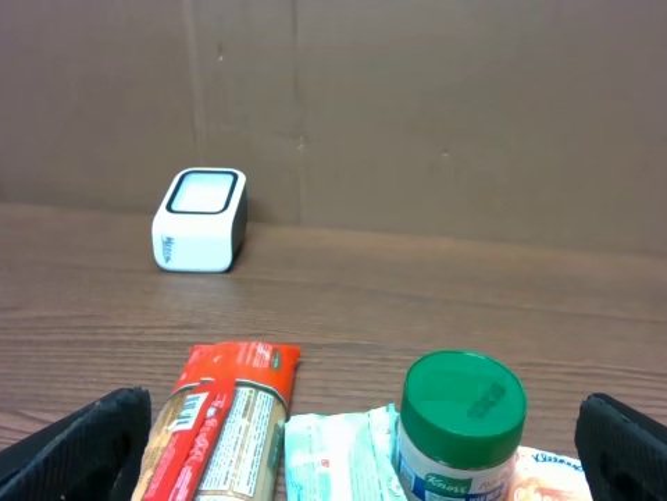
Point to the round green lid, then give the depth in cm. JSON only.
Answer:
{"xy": [462, 418], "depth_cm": 22.1}

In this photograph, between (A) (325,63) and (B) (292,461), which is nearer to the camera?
(B) (292,461)

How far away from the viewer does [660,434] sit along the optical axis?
68 millimetres

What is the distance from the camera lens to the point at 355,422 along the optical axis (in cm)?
29.3

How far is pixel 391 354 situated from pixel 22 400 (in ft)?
0.94

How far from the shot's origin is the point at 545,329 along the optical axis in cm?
41.6

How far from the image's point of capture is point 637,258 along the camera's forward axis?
546mm

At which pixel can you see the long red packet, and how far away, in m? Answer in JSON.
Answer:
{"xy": [231, 415], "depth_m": 0.286}

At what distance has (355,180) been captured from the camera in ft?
2.00

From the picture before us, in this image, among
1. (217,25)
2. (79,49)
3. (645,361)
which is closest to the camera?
(645,361)

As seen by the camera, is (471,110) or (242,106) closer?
(471,110)

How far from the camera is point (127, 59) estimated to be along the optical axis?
60.9 cm

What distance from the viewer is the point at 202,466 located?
249 mm

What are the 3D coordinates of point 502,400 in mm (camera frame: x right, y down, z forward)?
(88, 78, 229)

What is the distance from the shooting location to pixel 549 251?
0.57 meters

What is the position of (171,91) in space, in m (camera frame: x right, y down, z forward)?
(-0.215, -0.213, 0.615)

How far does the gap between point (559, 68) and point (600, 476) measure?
0.53 meters

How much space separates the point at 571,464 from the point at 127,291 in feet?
1.44

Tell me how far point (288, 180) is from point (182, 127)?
0.16 metres
